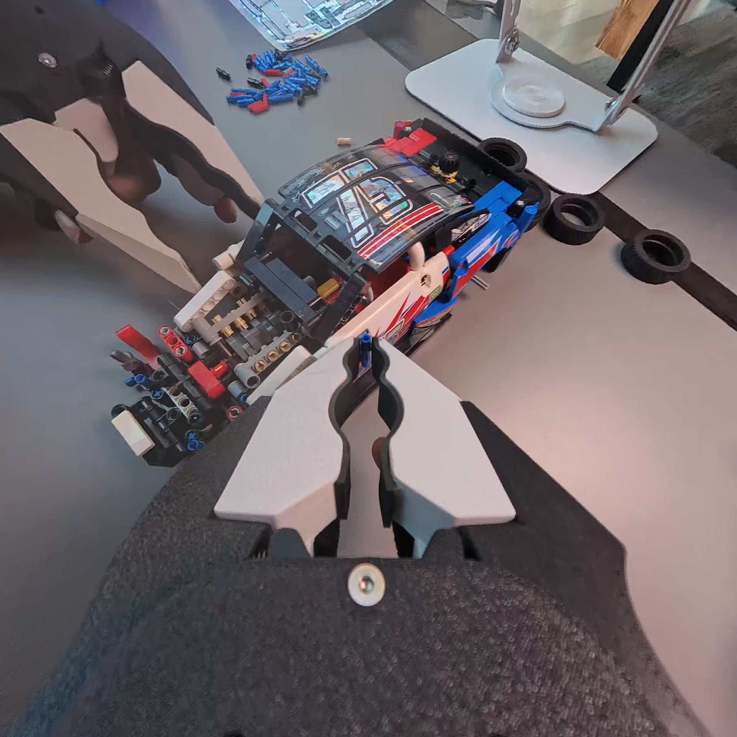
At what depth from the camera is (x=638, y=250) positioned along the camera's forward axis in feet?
0.758

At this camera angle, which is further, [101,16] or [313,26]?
[313,26]

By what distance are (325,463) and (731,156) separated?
2458 mm

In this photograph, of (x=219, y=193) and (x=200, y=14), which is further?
(x=200, y=14)

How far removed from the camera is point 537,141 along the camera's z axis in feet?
0.960

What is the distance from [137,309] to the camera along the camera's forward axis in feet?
0.674

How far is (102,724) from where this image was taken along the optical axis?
0.122ft

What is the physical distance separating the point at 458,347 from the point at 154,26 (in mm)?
482

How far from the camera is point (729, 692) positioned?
0.144m

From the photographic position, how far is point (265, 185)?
25.6 centimetres

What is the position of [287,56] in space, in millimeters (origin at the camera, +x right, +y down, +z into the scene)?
(-84, -326, 323)

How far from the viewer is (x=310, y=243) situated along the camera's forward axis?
149 millimetres

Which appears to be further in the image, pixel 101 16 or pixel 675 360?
pixel 675 360

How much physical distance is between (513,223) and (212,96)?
1.021ft

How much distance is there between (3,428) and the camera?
0.565 ft

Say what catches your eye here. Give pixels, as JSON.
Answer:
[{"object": "small blue pin", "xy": [365, 346]}]

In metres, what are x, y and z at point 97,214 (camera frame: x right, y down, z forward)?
(-0.129, -0.074, 0.148)

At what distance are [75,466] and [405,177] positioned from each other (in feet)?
0.780
